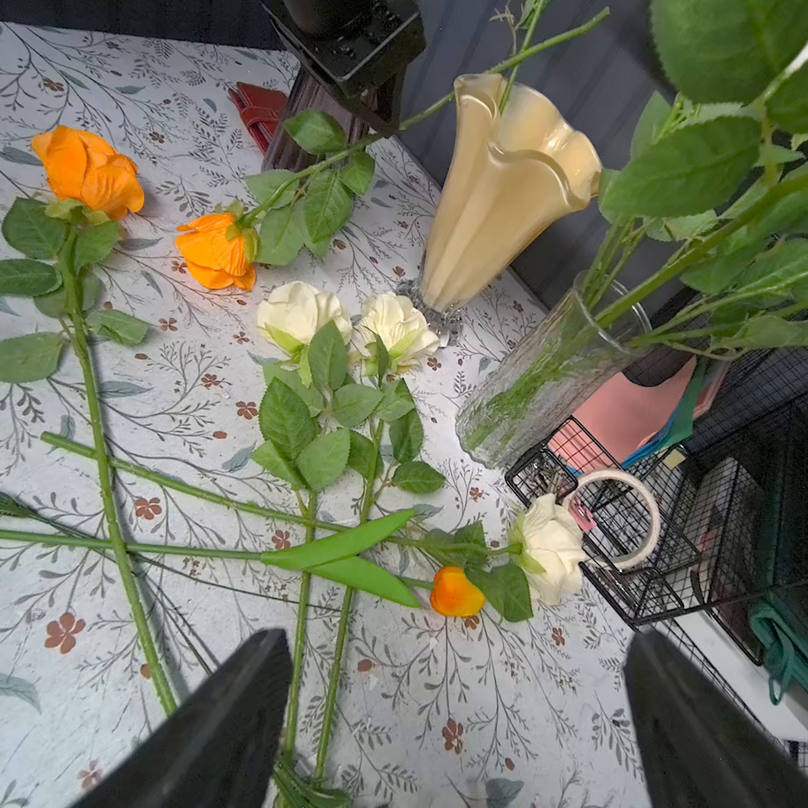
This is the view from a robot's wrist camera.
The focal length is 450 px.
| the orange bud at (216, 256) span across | 56 mm |
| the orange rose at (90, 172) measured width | 53 mm |
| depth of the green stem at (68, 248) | 347 mm |
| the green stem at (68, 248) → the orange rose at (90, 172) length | 62 mm |
